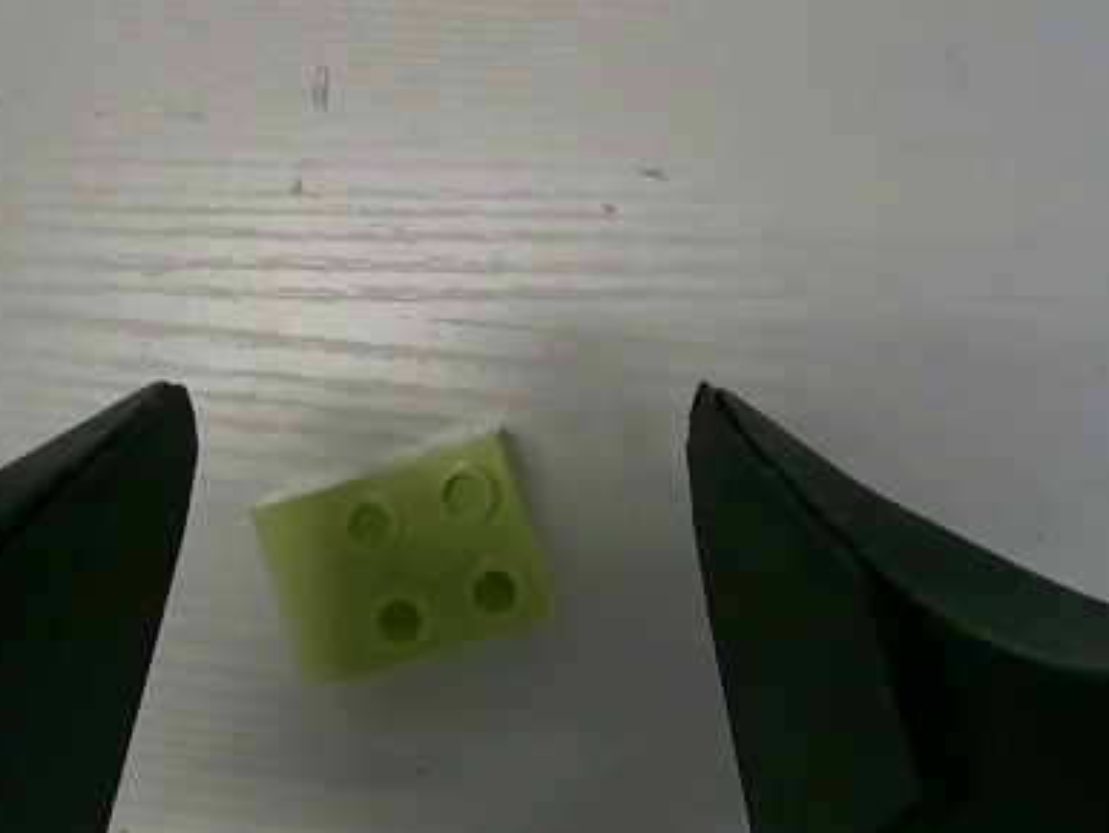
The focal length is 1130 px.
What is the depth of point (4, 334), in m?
0.210
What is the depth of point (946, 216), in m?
0.205
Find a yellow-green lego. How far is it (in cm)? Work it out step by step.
Location: (406, 561)
Edge pixels: (280, 603), (526, 525)
Apparent size = √((526 − 280)² + (603 − 525)²) = 258 px
Physical size ≈ 4.5 cm
Distance = focal length × physical size ÷ apparent size = 1130 × 4.5 ÷ 258 = 19.7 cm
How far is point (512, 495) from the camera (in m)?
0.186
